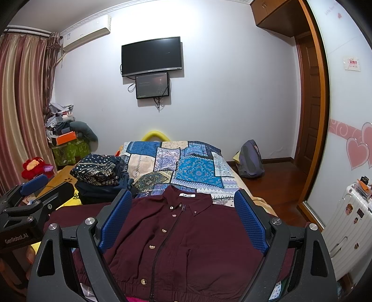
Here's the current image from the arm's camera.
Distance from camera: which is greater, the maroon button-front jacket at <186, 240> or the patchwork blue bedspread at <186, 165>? The patchwork blue bedspread.
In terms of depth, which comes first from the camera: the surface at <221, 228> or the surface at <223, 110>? The surface at <221, 228>.
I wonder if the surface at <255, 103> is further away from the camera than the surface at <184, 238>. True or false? True.
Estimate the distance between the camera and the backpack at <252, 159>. 156.3 cm.
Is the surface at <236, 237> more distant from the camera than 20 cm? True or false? True.
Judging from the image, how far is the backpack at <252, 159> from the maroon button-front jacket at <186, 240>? 146.1 cm.
